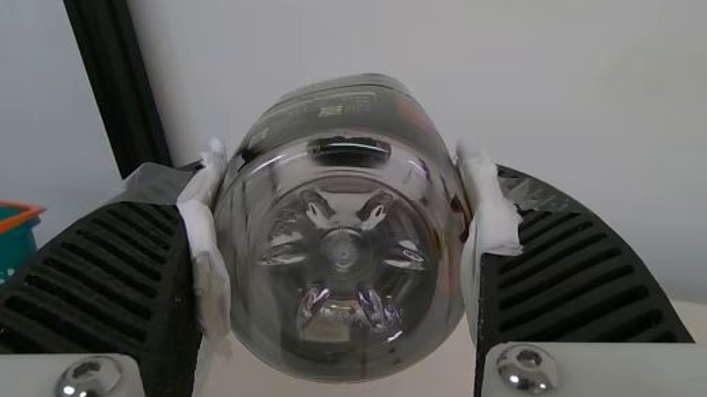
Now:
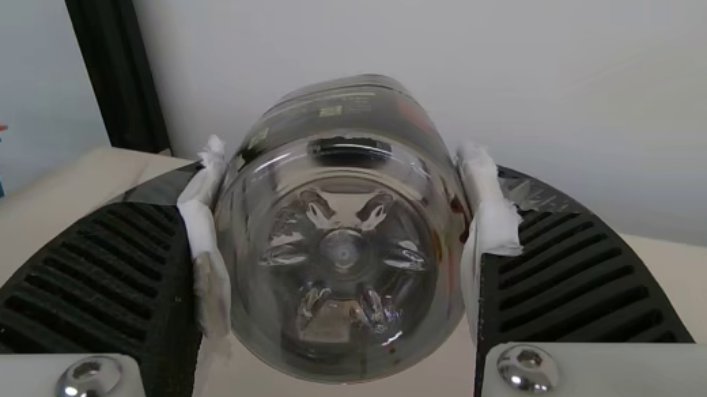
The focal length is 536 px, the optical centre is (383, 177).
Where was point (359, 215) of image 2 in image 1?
moved
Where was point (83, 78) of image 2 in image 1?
[109, 160]
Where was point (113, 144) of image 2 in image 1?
hidden
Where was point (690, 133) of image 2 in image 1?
[631, 198]
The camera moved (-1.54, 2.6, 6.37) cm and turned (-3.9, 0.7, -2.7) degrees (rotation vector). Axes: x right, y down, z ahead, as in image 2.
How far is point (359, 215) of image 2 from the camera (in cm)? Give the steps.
Same point in image 1: it moved, so can't triangulate
Depth by eye: about 10.7 cm
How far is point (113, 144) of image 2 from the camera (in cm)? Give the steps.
Same point in image 1: hidden, so can't triangulate
Depth by eye: about 51.4 cm
